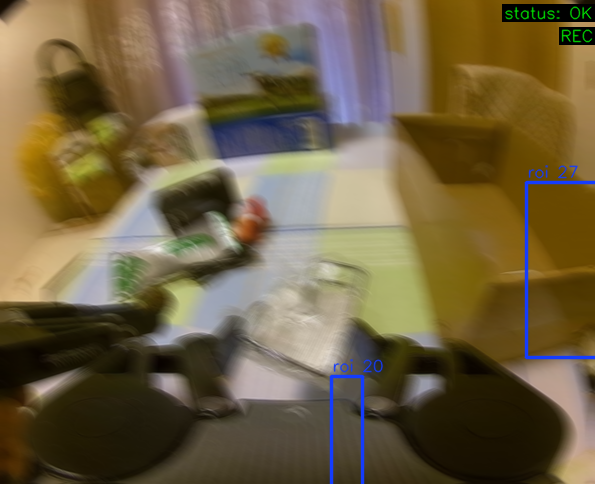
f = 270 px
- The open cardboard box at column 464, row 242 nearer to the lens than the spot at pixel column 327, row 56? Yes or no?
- yes
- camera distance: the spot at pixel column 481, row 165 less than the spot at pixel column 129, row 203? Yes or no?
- yes
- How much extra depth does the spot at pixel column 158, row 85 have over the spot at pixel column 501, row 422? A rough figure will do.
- 134 cm
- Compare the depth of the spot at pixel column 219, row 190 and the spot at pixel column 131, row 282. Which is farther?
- the spot at pixel column 219, row 190
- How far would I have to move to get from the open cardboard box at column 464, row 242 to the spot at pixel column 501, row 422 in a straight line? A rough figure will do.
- 15 cm
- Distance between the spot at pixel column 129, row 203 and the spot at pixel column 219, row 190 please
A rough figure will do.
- 35 cm
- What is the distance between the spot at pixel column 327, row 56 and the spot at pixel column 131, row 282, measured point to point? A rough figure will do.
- 145 cm
